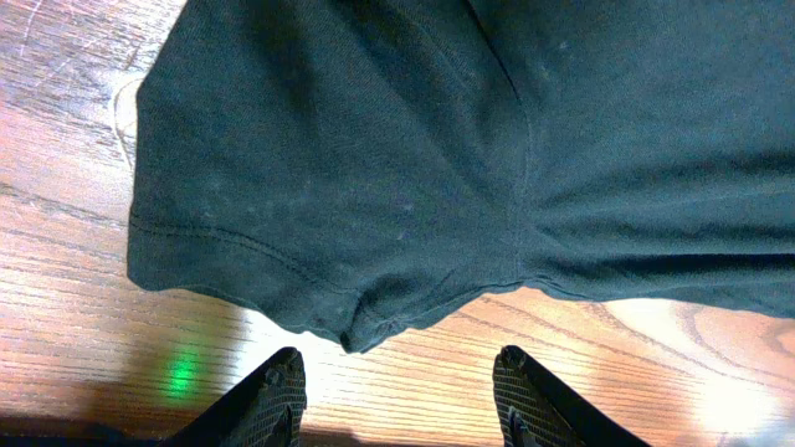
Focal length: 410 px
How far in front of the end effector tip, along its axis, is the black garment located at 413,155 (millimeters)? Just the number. 62
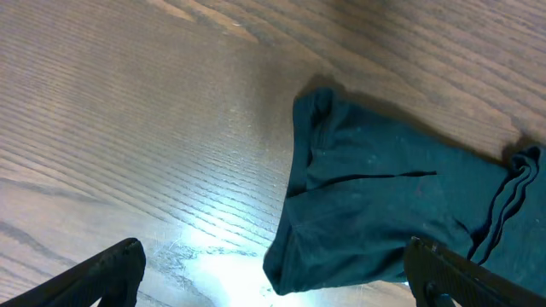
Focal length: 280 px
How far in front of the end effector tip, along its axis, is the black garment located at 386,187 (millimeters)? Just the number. 138
